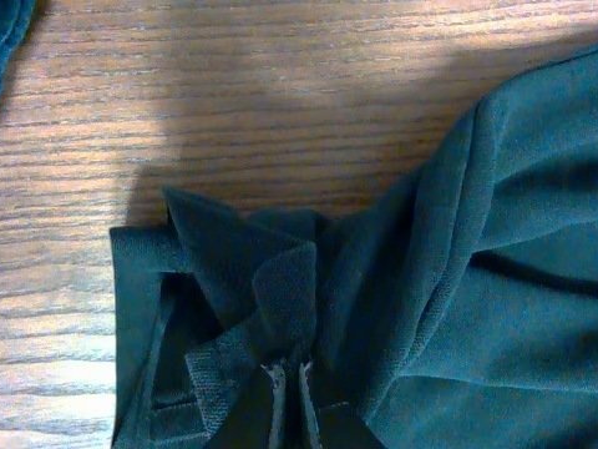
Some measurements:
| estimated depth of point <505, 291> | 18.3 centimetres |
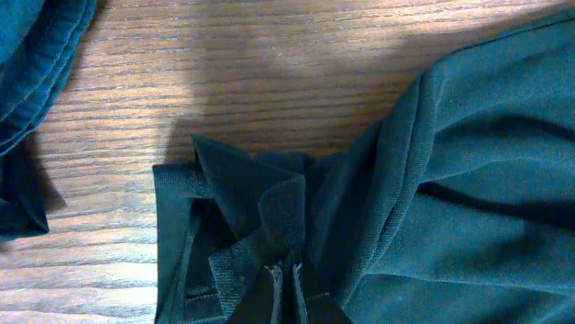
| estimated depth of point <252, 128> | 17.6 centimetres |
